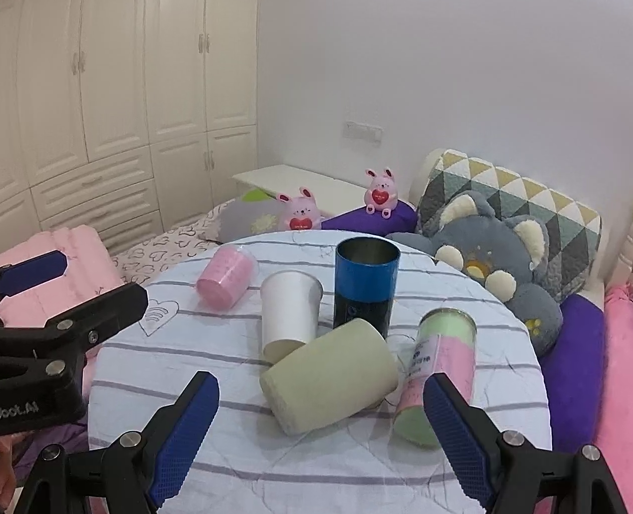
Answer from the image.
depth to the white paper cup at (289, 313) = 29.7 centimetres
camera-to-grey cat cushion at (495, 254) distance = 78.5 centimetres
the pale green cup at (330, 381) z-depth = 22.3 centimetres
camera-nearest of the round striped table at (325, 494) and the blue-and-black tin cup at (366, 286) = The round striped table
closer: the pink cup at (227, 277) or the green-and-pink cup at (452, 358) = The green-and-pink cup
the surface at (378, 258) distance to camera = 31.9 centimetres
